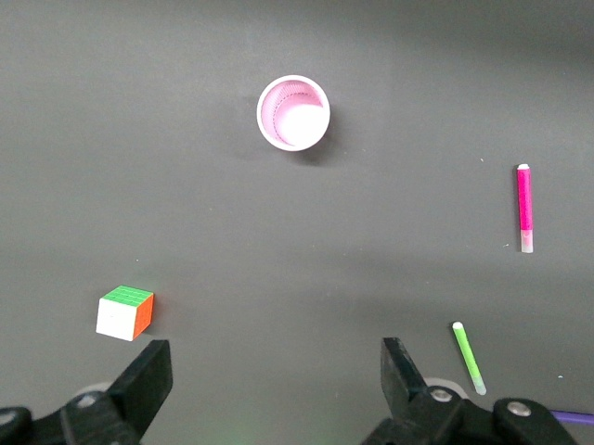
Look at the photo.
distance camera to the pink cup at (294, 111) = 0.524 m
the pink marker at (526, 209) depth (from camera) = 0.522 m
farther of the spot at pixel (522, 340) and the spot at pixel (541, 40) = the spot at pixel (522, 340)
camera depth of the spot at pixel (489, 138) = 0.515 m
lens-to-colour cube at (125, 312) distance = 0.550 m
